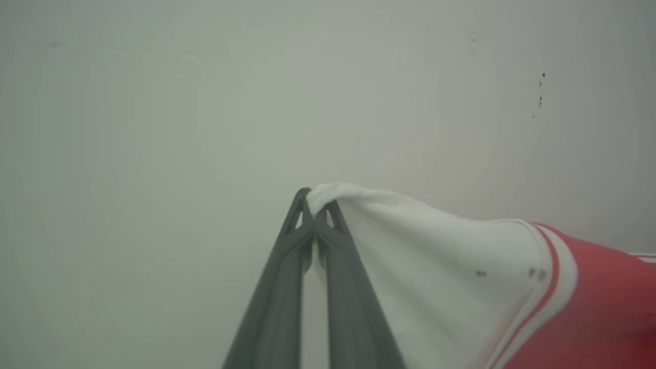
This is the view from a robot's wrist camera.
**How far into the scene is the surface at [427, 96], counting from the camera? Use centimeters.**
27.0

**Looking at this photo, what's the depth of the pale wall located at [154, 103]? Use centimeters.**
33.1

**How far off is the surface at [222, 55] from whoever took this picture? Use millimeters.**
328

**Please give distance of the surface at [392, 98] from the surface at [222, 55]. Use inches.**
9.0

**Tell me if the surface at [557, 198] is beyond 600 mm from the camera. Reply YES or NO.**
NO

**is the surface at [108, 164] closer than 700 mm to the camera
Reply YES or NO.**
YES

